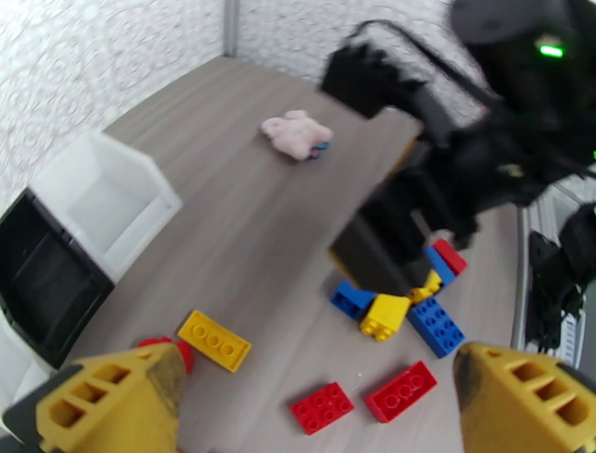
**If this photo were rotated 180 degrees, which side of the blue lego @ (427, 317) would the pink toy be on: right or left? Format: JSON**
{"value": "right"}

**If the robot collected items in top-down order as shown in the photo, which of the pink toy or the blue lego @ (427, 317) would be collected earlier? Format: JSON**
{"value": "the pink toy"}

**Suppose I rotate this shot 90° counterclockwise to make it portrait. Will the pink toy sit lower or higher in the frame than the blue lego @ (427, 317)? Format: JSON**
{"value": "lower"}

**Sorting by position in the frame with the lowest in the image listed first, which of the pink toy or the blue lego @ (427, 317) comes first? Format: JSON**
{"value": "the blue lego"}

